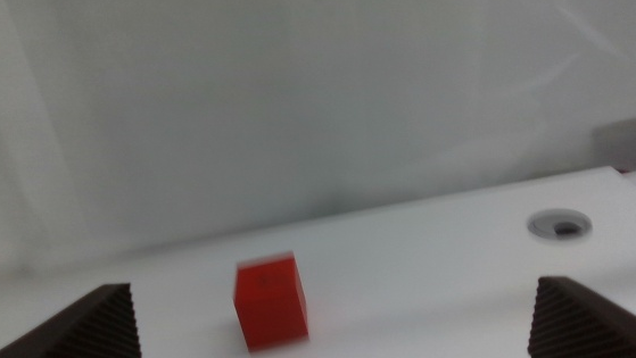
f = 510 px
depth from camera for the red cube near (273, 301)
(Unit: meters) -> approximately 0.396 m
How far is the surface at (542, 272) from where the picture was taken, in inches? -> approximately 17.3 in
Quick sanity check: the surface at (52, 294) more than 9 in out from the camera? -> yep
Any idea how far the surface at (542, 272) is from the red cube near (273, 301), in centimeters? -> approximately 22.9 cm
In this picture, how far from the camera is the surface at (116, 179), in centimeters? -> approximately 58.6 cm
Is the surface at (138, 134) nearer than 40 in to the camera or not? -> yep
